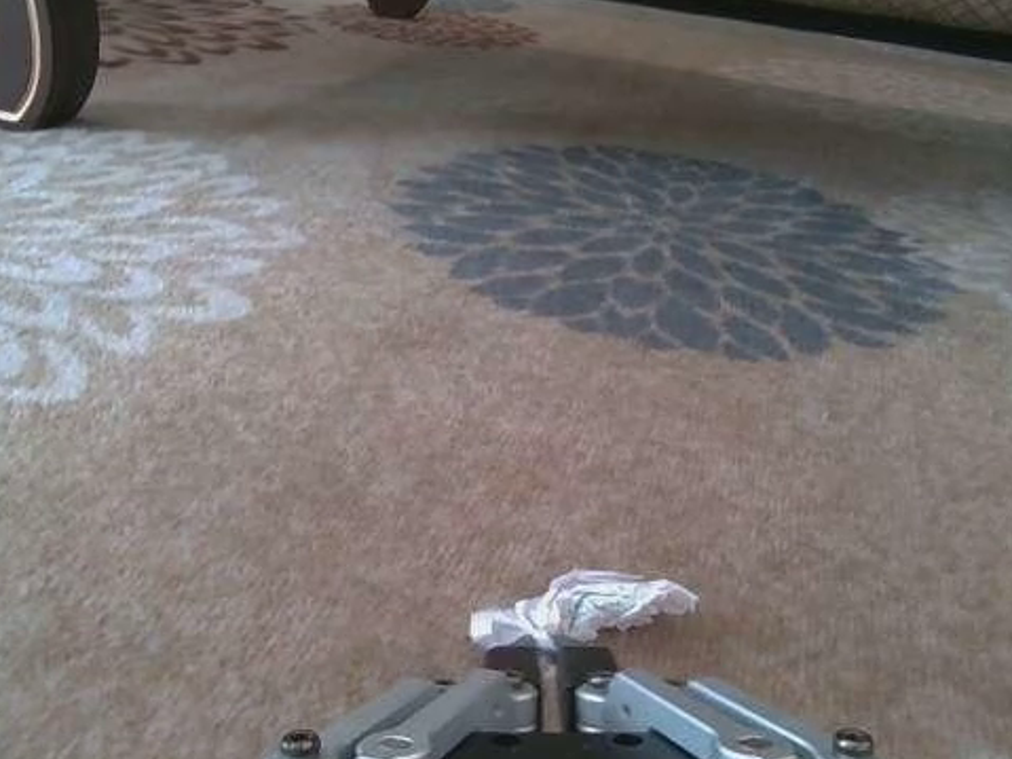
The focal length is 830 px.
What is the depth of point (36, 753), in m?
0.21
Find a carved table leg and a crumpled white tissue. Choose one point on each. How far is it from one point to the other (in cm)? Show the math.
Carved table leg: at (30, 41), depth: about 57.3 cm
Crumpled white tissue: at (584, 601), depth: about 25.2 cm
Difference across the image: about 49.3 cm
Depth difference = 57.3 - 25.2 = 32.1 cm
Total distance = sqrt(difference across the image^2 + depth difference^2) = sqrt(49.3^2 + 32.1^2) = 58.8 cm
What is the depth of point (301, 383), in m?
0.37
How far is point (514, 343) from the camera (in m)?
0.42
